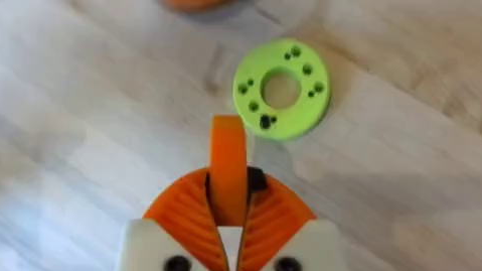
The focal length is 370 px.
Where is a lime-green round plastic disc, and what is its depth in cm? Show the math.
Pixel: (284, 55)
Edges: (235, 105), (327, 74)
Span in the image = sqrt((327 - 235)**2 + (105 - 74)**2) = 97 px
Physical span ~ 9.2 cm
Depth = focal length * physical span / span in the image = 370 * 9.2 / 97 = 35.1 cm
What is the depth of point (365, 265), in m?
0.35
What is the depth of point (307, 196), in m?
0.36
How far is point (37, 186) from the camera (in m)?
0.41
